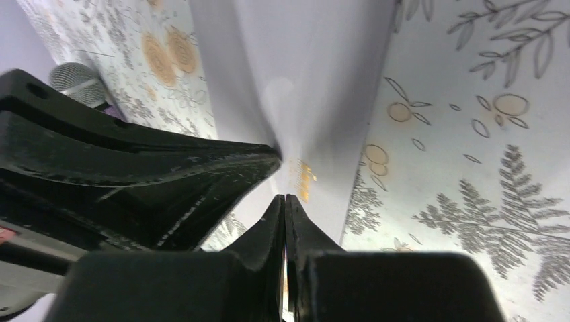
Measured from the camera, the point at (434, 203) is 12.0 centimeters away.
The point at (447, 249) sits 12.9 centimeters from the camera.
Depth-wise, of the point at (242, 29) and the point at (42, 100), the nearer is the point at (42, 100).
